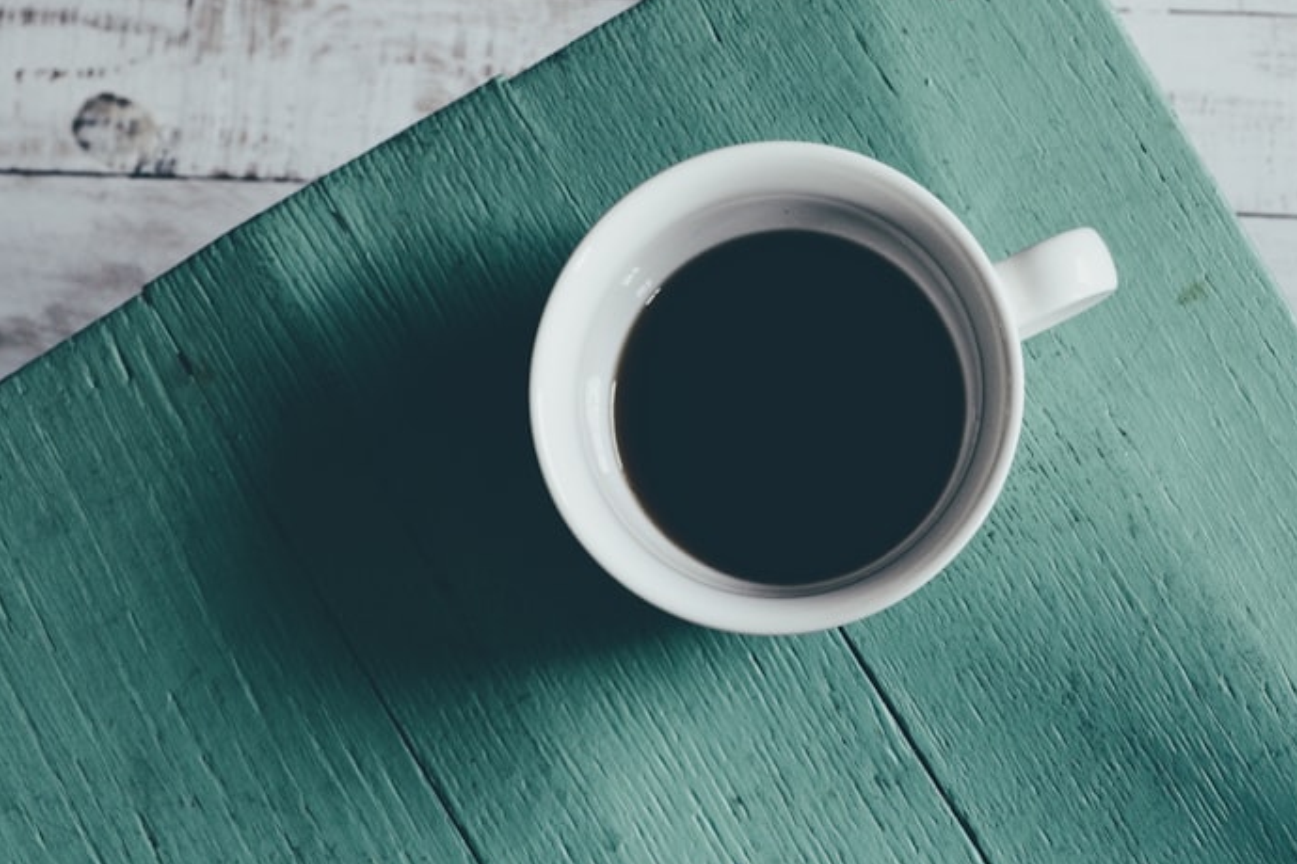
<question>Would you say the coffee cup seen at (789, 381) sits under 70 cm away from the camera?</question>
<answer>yes</answer>
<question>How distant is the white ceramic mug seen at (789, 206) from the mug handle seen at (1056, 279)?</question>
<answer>5.3 cm</answer>
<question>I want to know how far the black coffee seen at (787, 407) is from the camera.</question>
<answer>45.5 cm</answer>
